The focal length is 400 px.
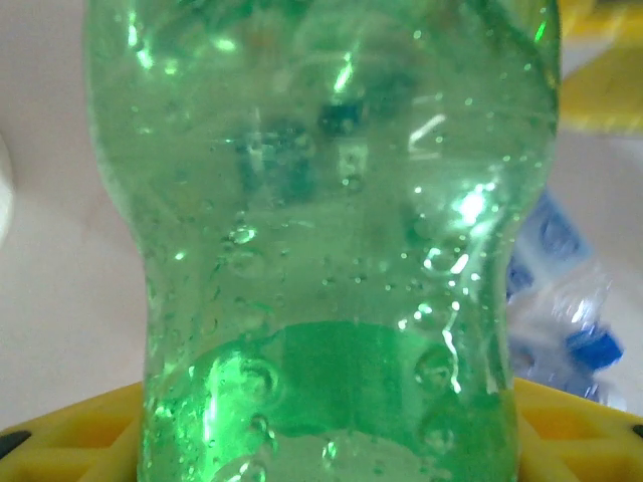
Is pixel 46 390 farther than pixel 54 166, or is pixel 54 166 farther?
pixel 54 166

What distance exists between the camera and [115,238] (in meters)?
0.279

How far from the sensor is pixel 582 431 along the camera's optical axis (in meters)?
0.068

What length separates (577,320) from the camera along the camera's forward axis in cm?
25.4

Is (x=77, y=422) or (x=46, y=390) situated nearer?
(x=77, y=422)

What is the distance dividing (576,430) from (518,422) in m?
0.013

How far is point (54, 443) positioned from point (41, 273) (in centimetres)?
25.2

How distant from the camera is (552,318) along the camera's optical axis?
0.847 feet

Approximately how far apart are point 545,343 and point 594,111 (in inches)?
5.99

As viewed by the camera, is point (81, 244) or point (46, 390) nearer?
point (46, 390)

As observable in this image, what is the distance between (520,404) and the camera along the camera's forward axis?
0.071 meters

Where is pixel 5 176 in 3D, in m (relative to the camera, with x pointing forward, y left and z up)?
(0.271, 0.220, 0.045)

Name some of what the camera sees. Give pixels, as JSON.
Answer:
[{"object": "green bottle", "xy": [322, 251]}]

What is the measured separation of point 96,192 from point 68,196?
0.76 inches

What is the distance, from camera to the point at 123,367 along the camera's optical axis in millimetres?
256

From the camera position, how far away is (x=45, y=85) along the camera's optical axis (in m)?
0.306

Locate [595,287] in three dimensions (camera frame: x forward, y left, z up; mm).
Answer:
(252, -176, -31)

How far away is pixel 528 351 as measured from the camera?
0.270m
